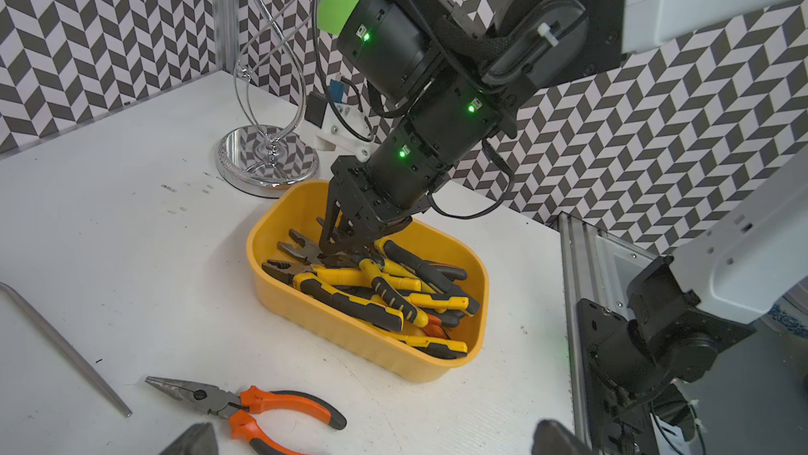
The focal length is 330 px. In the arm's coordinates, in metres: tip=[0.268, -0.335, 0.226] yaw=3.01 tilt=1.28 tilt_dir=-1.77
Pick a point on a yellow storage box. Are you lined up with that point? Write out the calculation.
Yellow storage box: at (343, 333)
Going straight down, the gripper lands: below the picture
Offset right in the picture ≈ 0.025 m
Offset up in the picture ≈ 0.133 m
Picture right, in the arm's axes = (cos(yaw), sin(yaw)) = (cos(3.01), sin(3.01)) = (-0.991, 0.131)
Picture up, in the arm's axes = (-sin(yaw), cos(yaw)) = (-0.131, -0.991)
Move = offset right × picture right + offset up × picture up = 0.025 × (-0.991, 0.131) + 0.133 × (-0.131, -0.991) = (-0.042, -0.129) m
New position = tip + move = (0.268, -0.335) + (-0.042, -0.129) = (0.226, -0.464) m
Distance to move = √((-0.042)² + (-0.129)²) = 0.136 m
Lined up (within 0.02 m)? 0.136 ≥ 0.02, so no
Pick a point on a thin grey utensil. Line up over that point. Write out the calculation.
Thin grey utensil: at (48, 328)
Going straight down, the gripper lands: below the picture
Offset right in the picture ≈ -0.227 m
Offset up in the picture ≈ 0.124 m
Picture right, in the arm's axes = (cos(yaw), sin(yaw)) = (cos(3.01), sin(3.01)) = (-0.991, 0.131)
Picture up, in the arm's axes = (-sin(yaw), cos(yaw)) = (-0.131, -0.991)
Move = offset right × picture right + offset up × picture up = -0.227 × (-0.991, 0.131) + 0.124 × (-0.131, -0.991) = (0.209, -0.153) m
New position = tip + move = (0.268, -0.335) + (0.209, -0.153) = (0.477, -0.488) m
Distance to move = √(0.209² + (-0.153)²) = 0.259 m
Lined up before the move (within 0.02 m)? 0.259 ≥ 0.02, so no
